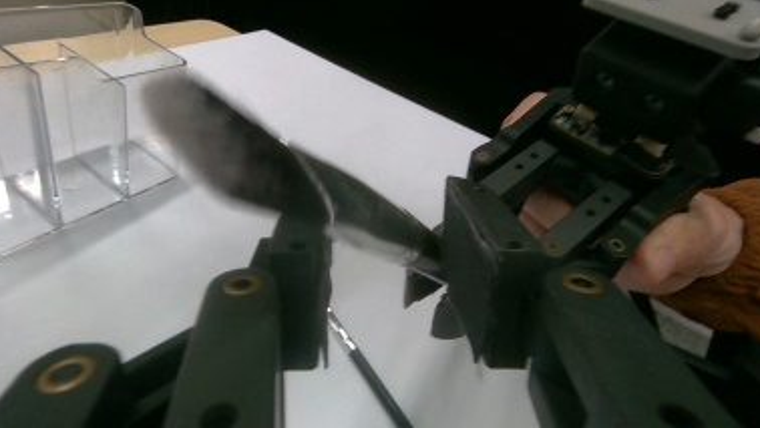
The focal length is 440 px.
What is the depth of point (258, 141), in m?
0.07
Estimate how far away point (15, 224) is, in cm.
21.8
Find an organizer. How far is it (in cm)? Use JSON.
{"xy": [43, 147], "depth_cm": 20.9}
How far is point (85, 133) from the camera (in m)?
0.22
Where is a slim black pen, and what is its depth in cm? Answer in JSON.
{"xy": [344, 338], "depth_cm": 23.6}
